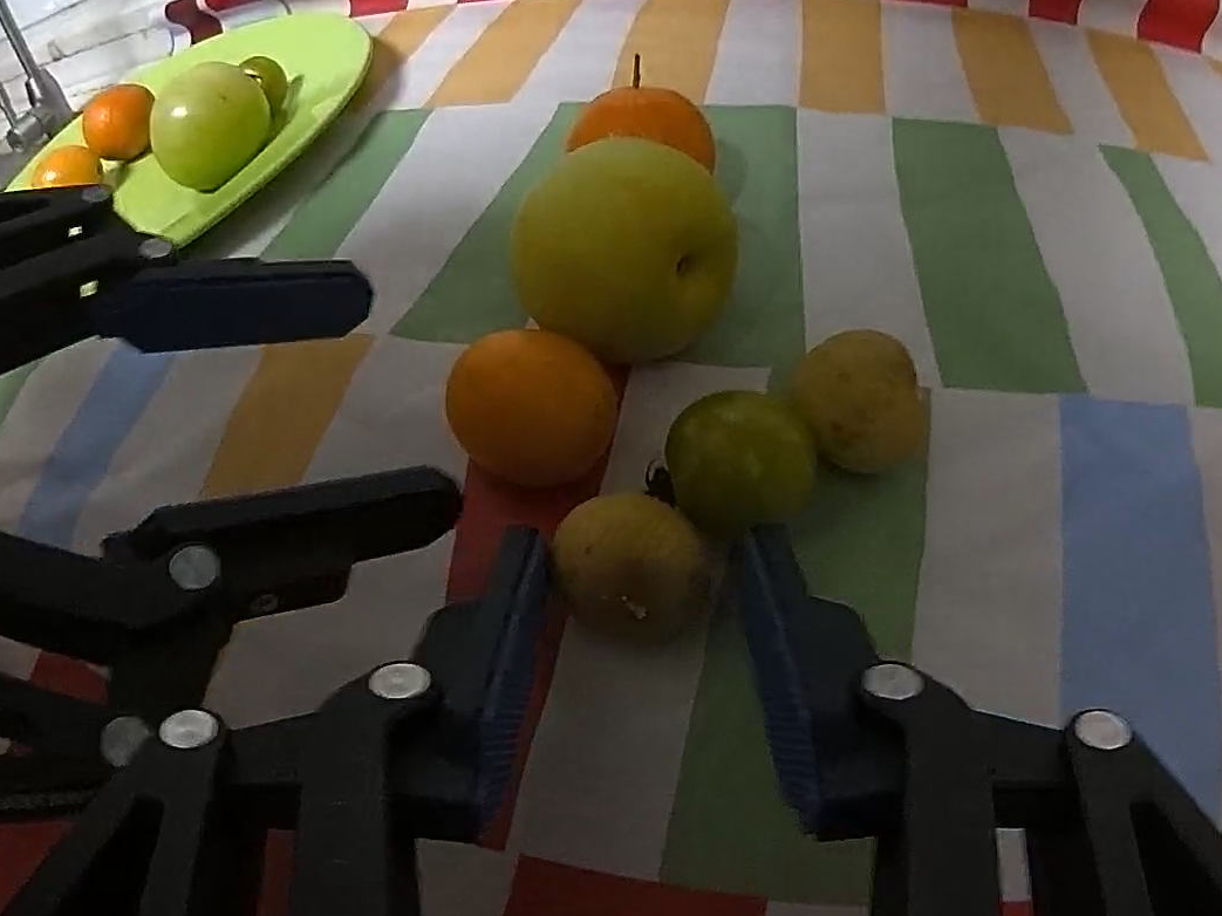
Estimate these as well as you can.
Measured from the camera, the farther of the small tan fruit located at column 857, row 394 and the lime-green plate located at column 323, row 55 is the lime-green plate.
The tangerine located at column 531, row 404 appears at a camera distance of 13.3 centimetres.
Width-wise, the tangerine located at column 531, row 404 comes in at 3.5 centimetres.
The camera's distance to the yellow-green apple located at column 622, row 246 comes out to 13.8 centimetres.
